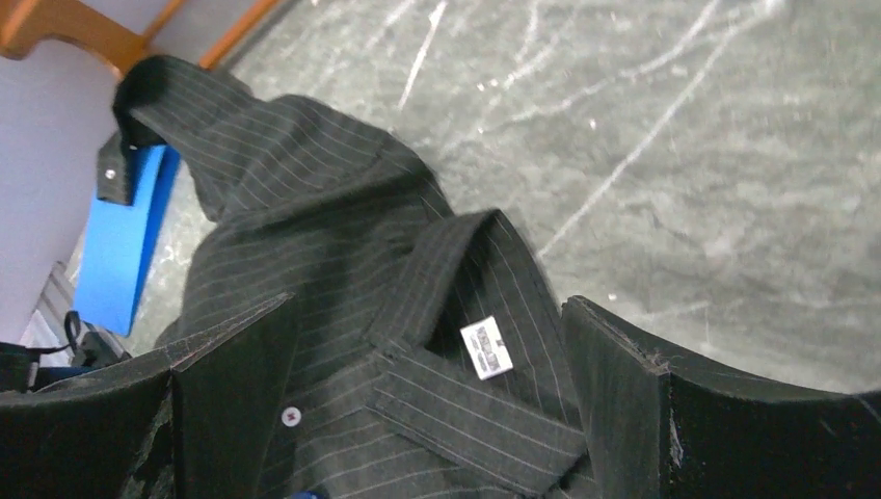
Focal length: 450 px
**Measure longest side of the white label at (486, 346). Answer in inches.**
1.3in

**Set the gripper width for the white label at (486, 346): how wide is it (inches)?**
0.8in

